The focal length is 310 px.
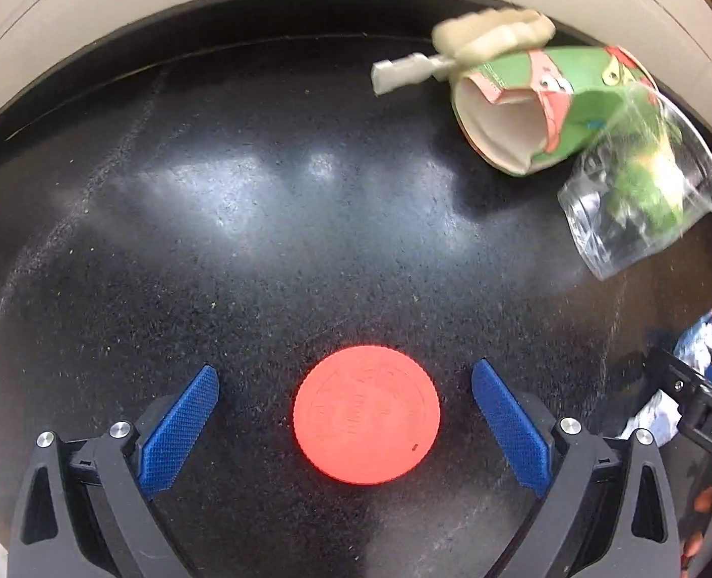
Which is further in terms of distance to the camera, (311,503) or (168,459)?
(311,503)

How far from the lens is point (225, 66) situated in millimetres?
152

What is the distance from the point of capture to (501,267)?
13.2 centimetres

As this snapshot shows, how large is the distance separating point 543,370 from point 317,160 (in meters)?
0.147

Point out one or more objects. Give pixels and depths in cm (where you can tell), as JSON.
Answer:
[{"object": "round red lid", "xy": [366, 413]}, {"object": "black tabletop", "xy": [239, 251], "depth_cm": 12.8}, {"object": "green paper cup", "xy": [542, 105]}, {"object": "pale wall", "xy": [138, 15]}, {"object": "clear plastic cup", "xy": [643, 191]}, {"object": "cream plastic fork", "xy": [467, 50]}]

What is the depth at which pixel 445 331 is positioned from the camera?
12.5 cm

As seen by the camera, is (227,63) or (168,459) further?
(227,63)

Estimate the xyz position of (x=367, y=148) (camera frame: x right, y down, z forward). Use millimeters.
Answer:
(6, -68, 141)

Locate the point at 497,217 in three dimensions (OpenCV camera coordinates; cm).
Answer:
(6.9, -3.4, 13.7)

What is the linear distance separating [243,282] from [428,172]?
99mm

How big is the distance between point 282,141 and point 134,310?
0.365 feet

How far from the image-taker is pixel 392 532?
10.5 centimetres

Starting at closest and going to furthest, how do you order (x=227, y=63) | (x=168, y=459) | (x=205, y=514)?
(x=168, y=459)
(x=205, y=514)
(x=227, y=63)

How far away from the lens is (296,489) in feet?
0.354

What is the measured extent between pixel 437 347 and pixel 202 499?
12.6 centimetres

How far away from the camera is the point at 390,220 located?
0.133 metres

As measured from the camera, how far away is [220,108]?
0.145m

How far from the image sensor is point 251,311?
122 mm
